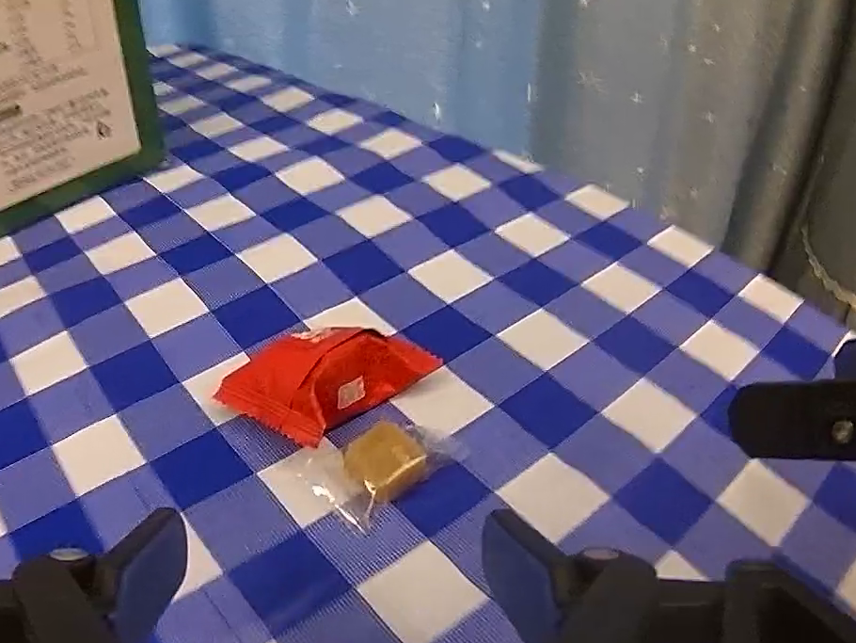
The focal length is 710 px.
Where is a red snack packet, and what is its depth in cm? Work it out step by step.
Position in the image: (304, 386)
Edge pixels: (299, 332), (351, 416)
Size in the image = √((351 − 299)² + (416 − 332)²) = 99 px
True size ≈ 3.4 cm
Depth = focal length × true size ÷ size in the image = 710 × 3.4 ÷ 99 = 24.4 cm
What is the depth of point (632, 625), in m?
0.075
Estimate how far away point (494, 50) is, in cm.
82.1
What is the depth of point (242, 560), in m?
0.202
